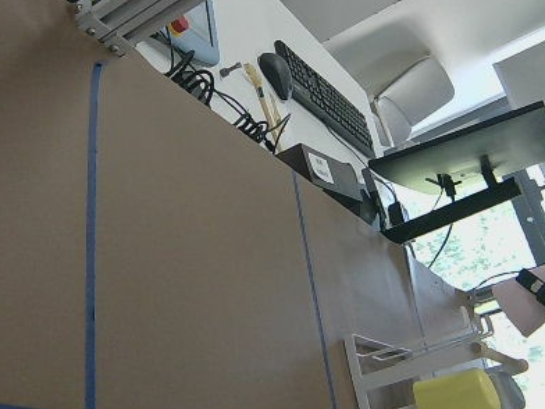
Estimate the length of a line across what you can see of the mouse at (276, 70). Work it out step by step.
True span ≈ 9.8 cm
Endpoints: (264, 53), (291, 92)
Apparent span = √((291 − 264)² + (92 − 53)²) = 47 px
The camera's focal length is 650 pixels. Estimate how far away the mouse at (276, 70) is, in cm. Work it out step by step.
Distance = focal length × true span ÷ apparent span = 650 × 9.8 ÷ 47 = 135.5 cm
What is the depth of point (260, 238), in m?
0.80
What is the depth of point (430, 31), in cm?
261.3
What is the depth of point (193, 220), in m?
0.69
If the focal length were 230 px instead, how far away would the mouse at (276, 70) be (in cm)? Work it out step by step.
Distance = focal length × true span ÷ apparent span = 230 × 9.8 ÷ 47 = 48.0 cm
